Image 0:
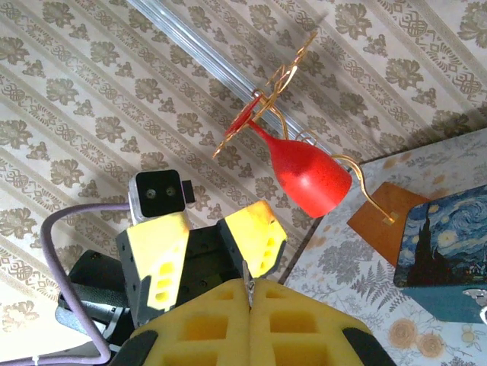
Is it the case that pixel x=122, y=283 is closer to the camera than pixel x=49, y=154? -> Yes
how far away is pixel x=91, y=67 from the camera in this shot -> Approx. 0.725 m
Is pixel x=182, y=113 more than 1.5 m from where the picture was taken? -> No
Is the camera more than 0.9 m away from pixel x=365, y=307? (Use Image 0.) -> No
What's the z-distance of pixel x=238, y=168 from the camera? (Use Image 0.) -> Approx. 0.815 m
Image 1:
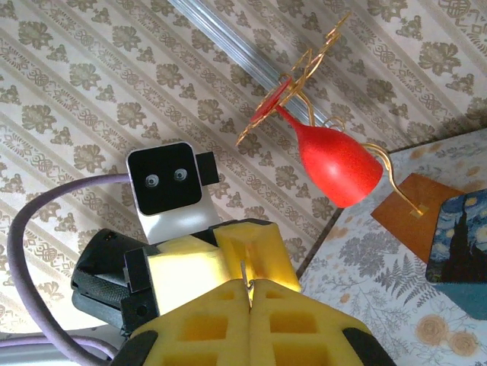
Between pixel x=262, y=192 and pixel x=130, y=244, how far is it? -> Approx. 0.563 m
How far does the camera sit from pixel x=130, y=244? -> Approx. 0.252 m
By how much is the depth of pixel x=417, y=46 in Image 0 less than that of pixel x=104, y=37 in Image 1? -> 0.227 m
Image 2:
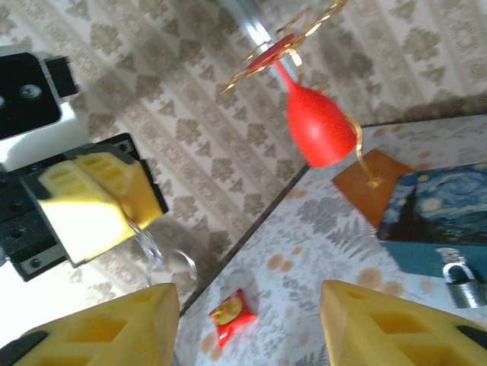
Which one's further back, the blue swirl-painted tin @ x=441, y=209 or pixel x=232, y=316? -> Pixel x=232, y=316
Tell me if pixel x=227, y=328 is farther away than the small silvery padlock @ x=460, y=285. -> Yes
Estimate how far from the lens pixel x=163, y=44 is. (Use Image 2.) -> Approx. 0.712 m
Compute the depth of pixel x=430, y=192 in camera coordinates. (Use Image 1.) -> Approx. 0.517 m
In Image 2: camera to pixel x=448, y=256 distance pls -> Approx. 0.336 m
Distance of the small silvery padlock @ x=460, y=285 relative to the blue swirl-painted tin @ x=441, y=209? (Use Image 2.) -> Approx. 0.086 m
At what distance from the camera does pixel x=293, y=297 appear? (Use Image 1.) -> Approx. 0.077 m
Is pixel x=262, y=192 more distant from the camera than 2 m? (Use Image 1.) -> No
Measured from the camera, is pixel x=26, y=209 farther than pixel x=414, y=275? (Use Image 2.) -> No
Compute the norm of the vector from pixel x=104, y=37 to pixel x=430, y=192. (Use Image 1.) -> Approx. 0.790 m
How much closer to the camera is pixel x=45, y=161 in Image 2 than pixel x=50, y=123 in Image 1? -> 0.486 m
